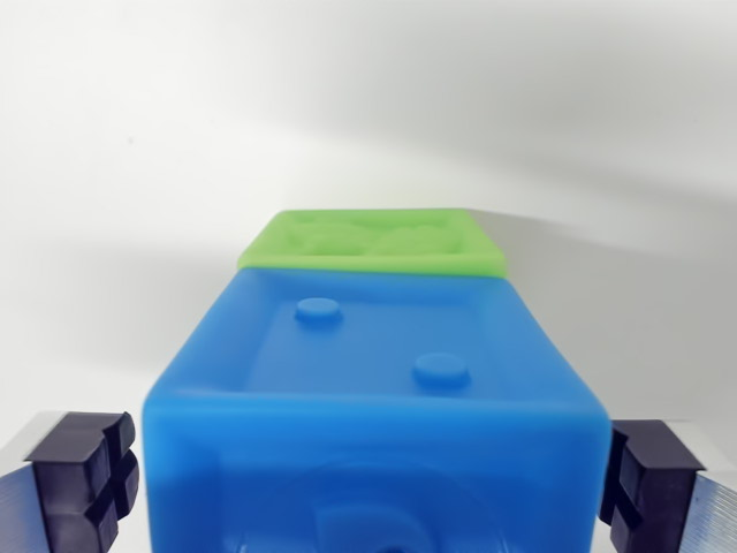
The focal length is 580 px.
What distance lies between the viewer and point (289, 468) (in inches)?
2.78

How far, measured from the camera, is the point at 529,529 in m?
0.075

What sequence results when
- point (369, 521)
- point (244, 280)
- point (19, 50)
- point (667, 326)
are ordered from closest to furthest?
1. point (369, 521)
2. point (244, 280)
3. point (19, 50)
4. point (667, 326)

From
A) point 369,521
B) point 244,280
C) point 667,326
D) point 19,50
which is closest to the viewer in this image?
point 369,521

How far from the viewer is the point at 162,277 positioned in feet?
0.560

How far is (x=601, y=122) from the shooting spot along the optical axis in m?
0.158

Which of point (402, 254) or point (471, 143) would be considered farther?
point (471, 143)

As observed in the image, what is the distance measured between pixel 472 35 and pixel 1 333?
161 millimetres

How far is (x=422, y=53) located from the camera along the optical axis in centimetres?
15.3

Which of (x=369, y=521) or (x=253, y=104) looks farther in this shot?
(x=253, y=104)

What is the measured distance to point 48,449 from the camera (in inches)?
3.57

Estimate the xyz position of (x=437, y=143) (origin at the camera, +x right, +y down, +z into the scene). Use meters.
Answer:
(0.016, -0.037, 0.159)

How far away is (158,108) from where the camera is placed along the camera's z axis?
0.157 metres

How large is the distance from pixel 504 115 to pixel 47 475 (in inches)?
5.16

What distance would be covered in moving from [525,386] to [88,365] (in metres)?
0.150

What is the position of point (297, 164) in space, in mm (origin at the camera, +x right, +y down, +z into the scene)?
(-22, -32, 161)

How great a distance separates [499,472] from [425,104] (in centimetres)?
11.0

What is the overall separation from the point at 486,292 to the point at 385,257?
23 millimetres

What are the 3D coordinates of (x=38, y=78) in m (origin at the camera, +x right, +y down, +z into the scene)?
(-0.090, -0.053, 0.155)

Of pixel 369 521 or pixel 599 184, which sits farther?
pixel 599 184

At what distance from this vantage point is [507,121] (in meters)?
0.158

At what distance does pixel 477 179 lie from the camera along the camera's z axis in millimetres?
162
